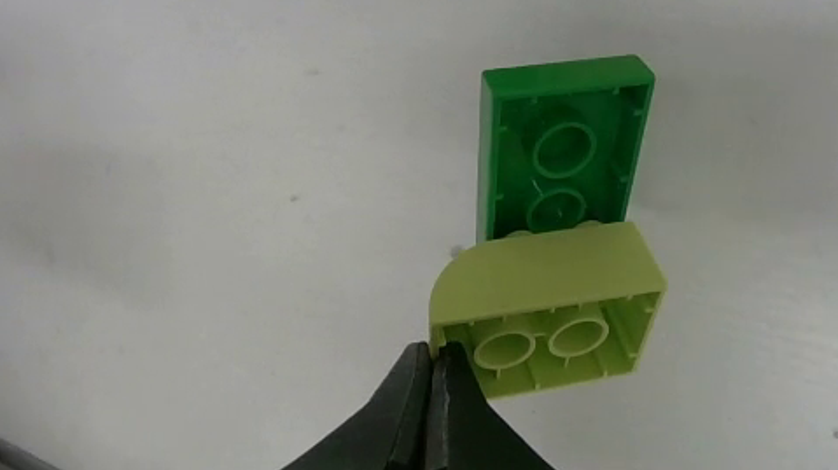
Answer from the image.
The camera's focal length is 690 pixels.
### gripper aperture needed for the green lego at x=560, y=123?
3.2 cm

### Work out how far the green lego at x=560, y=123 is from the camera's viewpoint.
12.9 cm

